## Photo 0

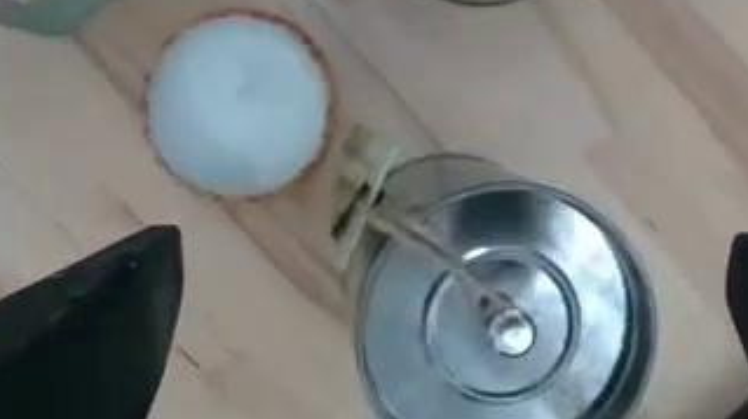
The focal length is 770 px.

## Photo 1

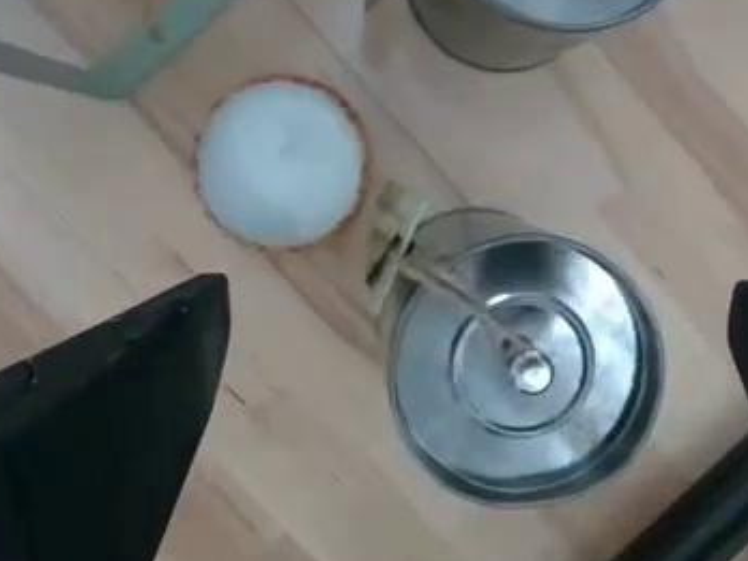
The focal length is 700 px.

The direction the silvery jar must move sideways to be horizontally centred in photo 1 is left.
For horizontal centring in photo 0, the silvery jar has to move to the left.
